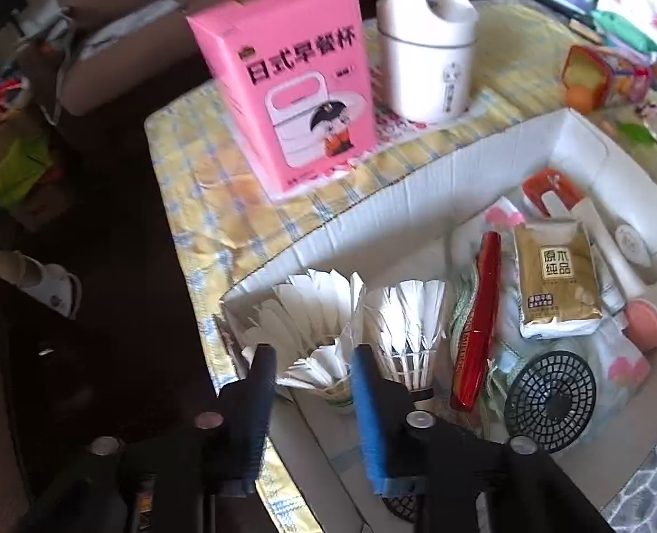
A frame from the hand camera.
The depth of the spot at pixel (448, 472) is 2.3 in.
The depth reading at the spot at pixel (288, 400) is 7.7 in.
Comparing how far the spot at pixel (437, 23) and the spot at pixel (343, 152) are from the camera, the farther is the spot at pixel (343, 152).
